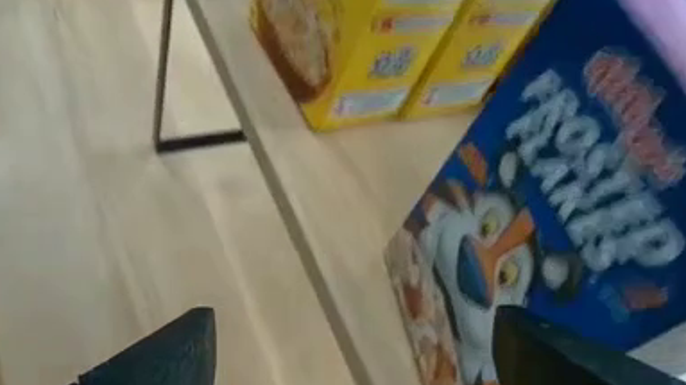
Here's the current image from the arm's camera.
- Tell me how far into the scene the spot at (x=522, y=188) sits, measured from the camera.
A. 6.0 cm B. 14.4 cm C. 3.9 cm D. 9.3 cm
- B
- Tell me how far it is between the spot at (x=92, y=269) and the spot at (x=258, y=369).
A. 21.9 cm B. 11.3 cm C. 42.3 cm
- B
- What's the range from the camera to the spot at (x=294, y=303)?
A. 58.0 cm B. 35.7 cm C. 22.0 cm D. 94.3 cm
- B
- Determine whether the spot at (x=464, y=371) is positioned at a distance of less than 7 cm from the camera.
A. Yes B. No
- B
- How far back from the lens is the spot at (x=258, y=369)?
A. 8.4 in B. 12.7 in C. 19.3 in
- B
